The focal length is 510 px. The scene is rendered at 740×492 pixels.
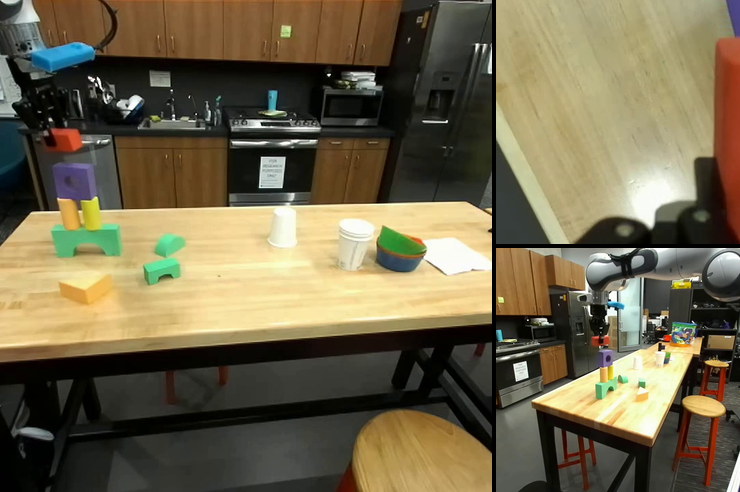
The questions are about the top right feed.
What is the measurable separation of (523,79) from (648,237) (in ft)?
1.231

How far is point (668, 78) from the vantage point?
0.442m

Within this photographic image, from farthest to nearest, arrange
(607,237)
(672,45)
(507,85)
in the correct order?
1. (507,85)
2. (672,45)
3. (607,237)

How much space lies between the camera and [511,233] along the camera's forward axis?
1755mm

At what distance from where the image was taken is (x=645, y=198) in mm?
478

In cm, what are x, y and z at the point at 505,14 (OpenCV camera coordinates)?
(-9.7, -9.5, 46.8)

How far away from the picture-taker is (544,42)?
0.464 metres

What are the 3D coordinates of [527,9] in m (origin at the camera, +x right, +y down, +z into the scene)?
(-0.078, -0.099, 0.461)

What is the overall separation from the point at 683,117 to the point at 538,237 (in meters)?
1.380

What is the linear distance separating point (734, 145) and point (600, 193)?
0.365 metres

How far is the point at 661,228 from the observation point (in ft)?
0.417

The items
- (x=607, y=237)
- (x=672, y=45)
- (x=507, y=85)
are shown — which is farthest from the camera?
(x=507, y=85)

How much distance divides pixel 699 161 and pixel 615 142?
0.313m

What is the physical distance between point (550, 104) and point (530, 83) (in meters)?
0.025

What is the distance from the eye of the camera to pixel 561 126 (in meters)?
0.480

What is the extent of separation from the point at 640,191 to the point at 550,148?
0.309 feet

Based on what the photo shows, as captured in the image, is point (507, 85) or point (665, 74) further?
point (507, 85)

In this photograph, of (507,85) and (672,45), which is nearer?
(672,45)

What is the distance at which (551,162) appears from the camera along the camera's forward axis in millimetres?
492

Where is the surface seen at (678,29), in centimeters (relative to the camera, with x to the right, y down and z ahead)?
(5.2, -7.9, 43.0)

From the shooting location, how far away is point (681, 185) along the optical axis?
46.5cm

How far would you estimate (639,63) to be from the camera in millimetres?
446
